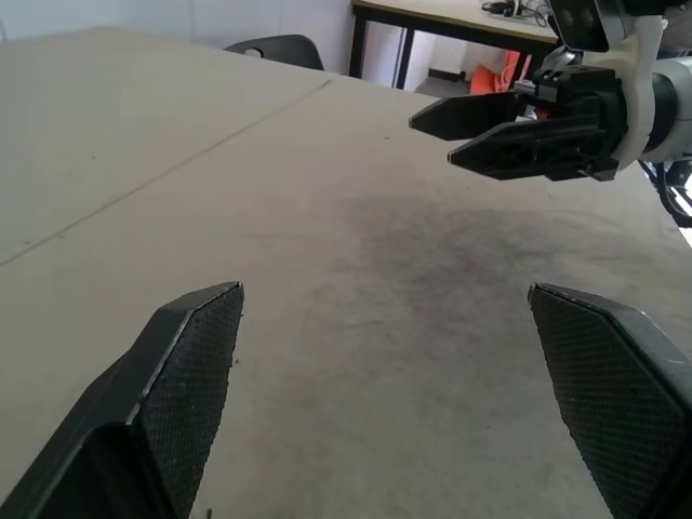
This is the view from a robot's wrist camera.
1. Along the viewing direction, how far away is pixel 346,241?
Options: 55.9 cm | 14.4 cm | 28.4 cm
28.4 cm
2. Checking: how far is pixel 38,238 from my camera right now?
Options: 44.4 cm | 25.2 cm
25.2 cm
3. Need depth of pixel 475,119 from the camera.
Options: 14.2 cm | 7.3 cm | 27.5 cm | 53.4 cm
27.5 cm
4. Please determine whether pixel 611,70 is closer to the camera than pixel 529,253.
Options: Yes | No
Yes
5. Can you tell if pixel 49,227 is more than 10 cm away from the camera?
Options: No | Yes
Yes
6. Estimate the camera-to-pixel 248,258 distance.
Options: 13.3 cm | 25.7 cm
25.7 cm
